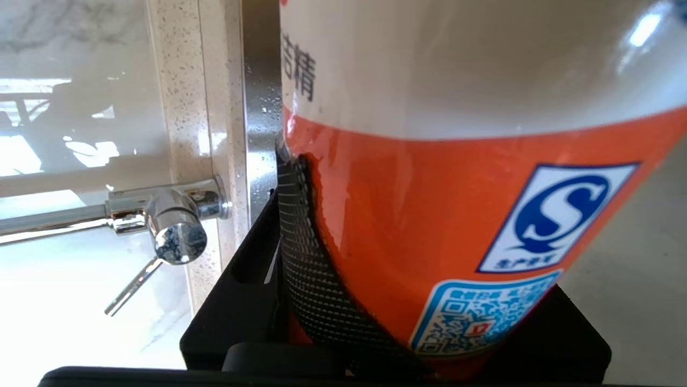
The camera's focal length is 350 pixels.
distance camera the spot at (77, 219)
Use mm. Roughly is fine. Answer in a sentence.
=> Seen from the camera, the spot at (77, 219) lies at a depth of 324 millimetres.
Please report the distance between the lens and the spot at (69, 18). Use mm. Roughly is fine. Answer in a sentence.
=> From the viewpoint of this photo, the spot at (69, 18) is 308 millimetres away.
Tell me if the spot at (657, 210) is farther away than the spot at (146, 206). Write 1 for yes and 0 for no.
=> 0
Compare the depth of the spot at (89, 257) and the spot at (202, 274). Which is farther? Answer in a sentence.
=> Ranking the spot at (89, 257) and the spot at (202, 274) by depth, the farther comes out as the spot at (202, 274).
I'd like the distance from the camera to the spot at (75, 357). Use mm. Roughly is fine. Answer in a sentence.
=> In camera coordinates, the spot at (75, 357) has a depth of 443 millimetres.
